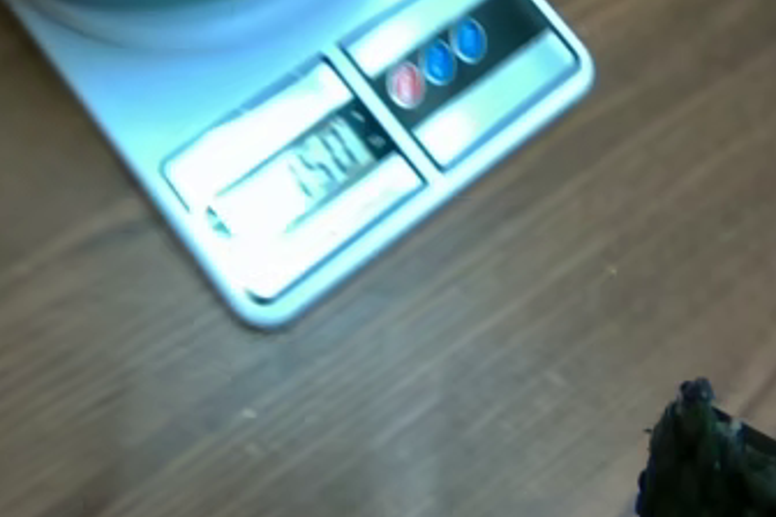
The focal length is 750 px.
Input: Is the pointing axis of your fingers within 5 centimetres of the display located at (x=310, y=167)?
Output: Yes.
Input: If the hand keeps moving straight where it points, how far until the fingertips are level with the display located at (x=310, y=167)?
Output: 14.7 centimetres.
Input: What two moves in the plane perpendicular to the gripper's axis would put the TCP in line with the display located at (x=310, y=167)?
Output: 0.1 centimetres to the right and 3.3 centimetres down.
